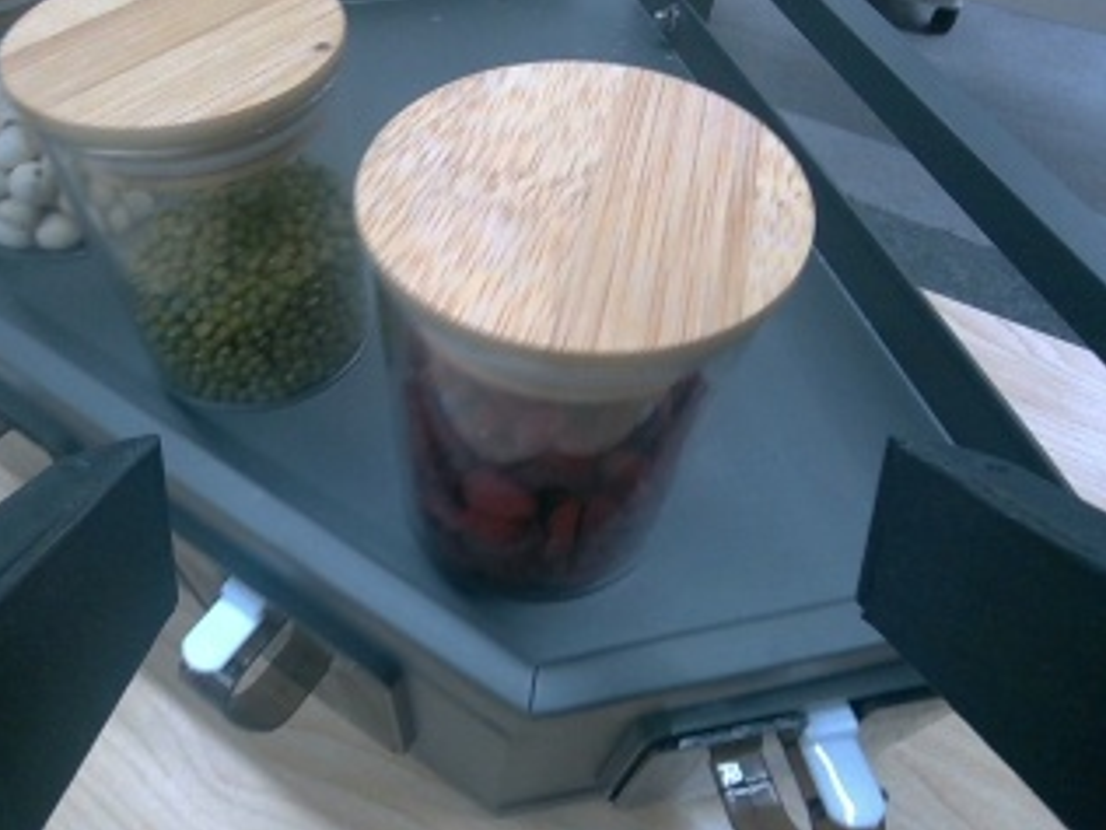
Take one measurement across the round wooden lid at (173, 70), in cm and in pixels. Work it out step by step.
Physical size ≈ 6.2 cm
Opposite edges: (1, 70), (334, 70)
Apparent size = 334 - 1 = 333 px
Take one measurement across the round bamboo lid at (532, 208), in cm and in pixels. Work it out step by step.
Physical size ≈ 6.9 cm
Opposite edges: (358, 178), (806, 255)
Apparent size = √((806 - 358)² + (255 - 178)²) = 455 px
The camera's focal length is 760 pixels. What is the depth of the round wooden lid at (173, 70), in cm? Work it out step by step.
Depth = focal length · physical size / apparent size = 760 · 6.2 / 333 = 14.2 cm
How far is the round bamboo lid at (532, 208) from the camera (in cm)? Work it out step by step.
Depth = focal length · physical size / apparent size = 760 · 6.9 / 455 = 11.5 cm
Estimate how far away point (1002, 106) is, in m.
1.507
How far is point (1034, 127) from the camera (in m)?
1.463
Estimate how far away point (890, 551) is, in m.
0.091
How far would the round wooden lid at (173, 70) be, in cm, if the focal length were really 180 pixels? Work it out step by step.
Depth = focal length · physical size / apparent size = 180 · 6.2 / 333 = 3.4 cm
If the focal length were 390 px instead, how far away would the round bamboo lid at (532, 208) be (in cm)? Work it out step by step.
Depth = focal length · physical size / apparent size = 390 · 6.9 / 455 = 5.9 cm
